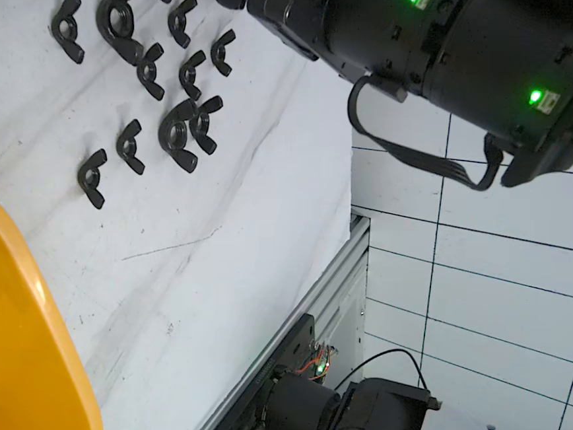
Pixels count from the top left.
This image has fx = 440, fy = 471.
Q: What's the 3D distance the surface at (134, 418) to the surface at (329, 10)? (Unit: centimeters)
A: 25.5
Q: Which one is deeper in the image, the surface at (65, 90) or the surface at (346, 399)?
A: surface at (346, 399)
Q: which one closer to camera, the surface at (232, 277) or the surface at (165, 10)?
A: surface at (165, 10)
Q: Depth to the surface at (269, 22), please. (Unit: centimeters)
A: 20.5
Q: Guess how far the surface at (329, 10) is from the lens. (Unit: centimeters)
A: 20.8
Q: What's the 3D distance the surface at (232, 277) to the surface at (165, 10)? (Unit: centimeters)
A: 20.4
